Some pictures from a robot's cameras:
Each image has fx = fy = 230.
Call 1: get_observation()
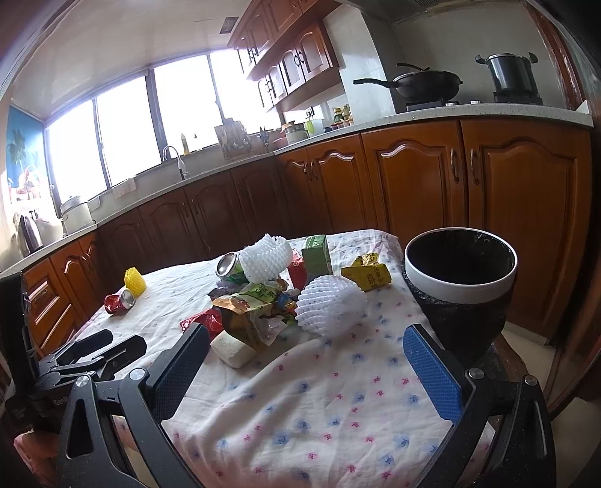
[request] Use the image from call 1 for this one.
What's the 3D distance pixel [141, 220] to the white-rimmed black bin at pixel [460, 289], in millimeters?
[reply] 1685 mm
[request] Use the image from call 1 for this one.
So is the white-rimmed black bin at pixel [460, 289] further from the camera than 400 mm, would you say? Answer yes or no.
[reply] No
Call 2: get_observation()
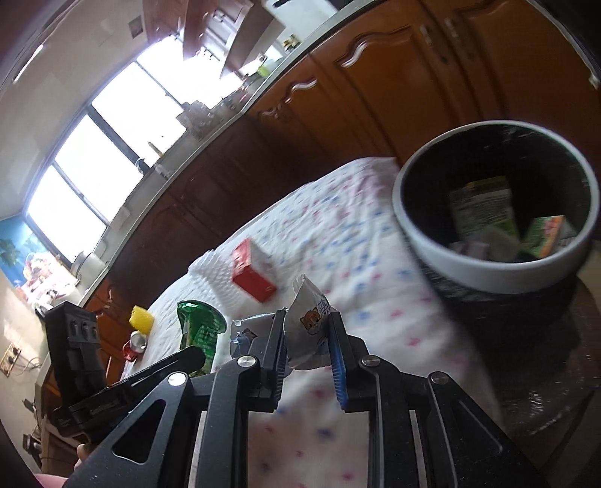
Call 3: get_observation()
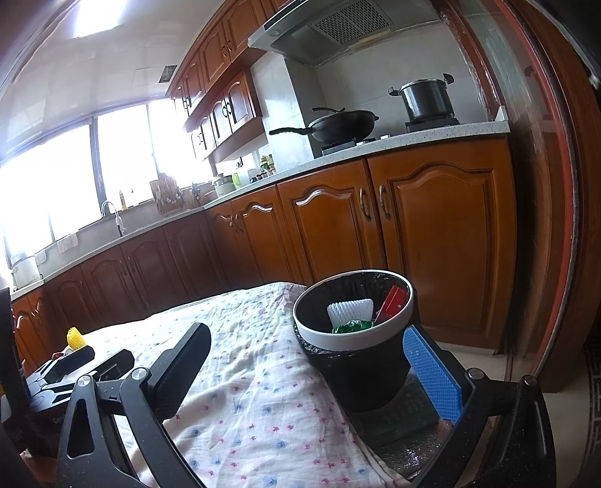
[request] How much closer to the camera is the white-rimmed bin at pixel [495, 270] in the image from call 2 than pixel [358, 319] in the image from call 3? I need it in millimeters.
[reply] 278 mm
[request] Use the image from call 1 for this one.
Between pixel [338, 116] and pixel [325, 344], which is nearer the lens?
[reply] Pixel [325, 344]
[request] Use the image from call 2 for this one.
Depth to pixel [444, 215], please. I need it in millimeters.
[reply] 242 mm
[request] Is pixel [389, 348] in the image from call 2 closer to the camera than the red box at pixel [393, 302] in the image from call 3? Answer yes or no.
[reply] Yes
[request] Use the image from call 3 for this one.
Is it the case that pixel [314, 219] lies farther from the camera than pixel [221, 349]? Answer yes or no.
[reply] Yes
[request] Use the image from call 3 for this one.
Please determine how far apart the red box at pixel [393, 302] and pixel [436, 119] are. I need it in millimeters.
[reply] 727 mm
